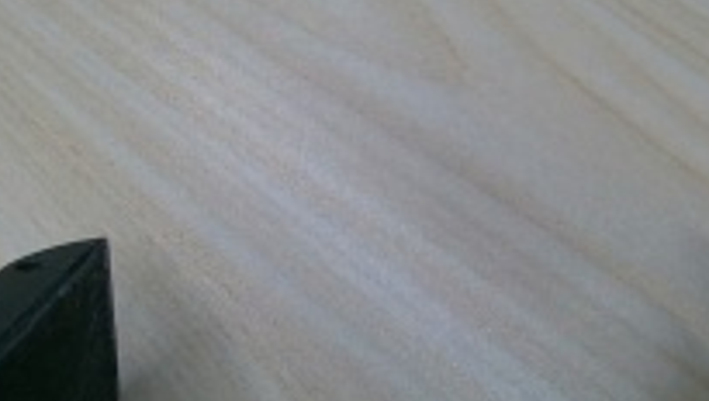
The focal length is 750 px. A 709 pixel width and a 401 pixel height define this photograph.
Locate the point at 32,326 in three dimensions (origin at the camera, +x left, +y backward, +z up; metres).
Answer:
(0.029, -0.067, -0.011)

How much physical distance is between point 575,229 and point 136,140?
71 mm

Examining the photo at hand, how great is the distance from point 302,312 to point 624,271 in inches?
1.90

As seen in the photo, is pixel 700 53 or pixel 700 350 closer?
pixel 700 350

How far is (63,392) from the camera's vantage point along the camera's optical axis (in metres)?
0.073

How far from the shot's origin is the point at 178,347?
105 mm

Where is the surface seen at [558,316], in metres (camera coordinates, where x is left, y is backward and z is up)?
(-0.029, -0.109, -0.017)

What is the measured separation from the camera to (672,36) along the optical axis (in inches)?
5.33

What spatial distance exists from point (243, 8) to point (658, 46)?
7.4 cm

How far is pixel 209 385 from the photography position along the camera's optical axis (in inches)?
4.04

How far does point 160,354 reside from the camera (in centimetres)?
10.5

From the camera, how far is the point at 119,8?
0.137 meters

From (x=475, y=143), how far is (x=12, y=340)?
3.14 inches

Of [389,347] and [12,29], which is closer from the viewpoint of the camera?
[389,347]

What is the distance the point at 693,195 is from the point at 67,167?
9.9 centimetres

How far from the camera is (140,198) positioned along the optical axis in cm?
11.7

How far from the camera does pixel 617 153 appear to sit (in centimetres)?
12.3

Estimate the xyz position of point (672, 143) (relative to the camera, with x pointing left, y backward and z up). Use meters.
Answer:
(-0.052, -0.124, 0.009)

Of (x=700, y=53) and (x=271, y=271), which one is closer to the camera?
(x=271, y=271)

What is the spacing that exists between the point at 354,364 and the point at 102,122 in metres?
0.058

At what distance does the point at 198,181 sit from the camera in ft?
0.390
